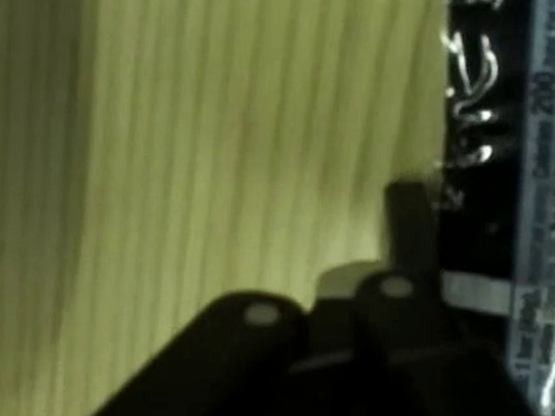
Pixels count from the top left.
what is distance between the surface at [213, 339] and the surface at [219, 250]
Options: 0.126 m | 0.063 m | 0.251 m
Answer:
0.063 m
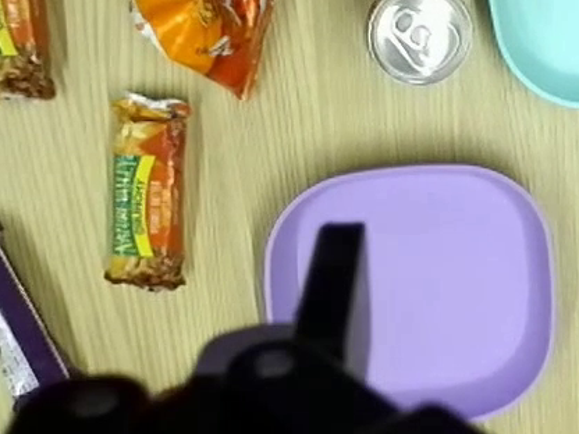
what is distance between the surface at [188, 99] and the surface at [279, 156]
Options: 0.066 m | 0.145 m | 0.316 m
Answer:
0.066 m
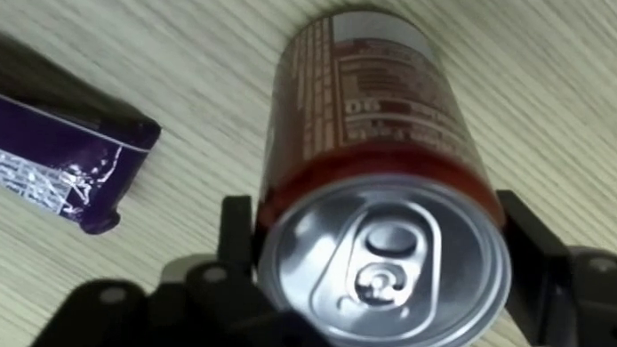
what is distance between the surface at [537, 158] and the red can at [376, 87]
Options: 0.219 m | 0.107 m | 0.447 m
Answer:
0.107 m
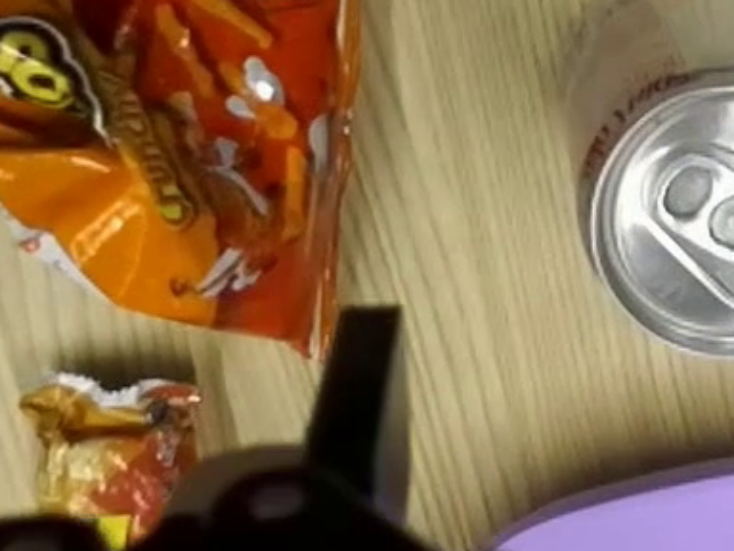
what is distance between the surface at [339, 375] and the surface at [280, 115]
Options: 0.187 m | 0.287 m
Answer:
0.187 m
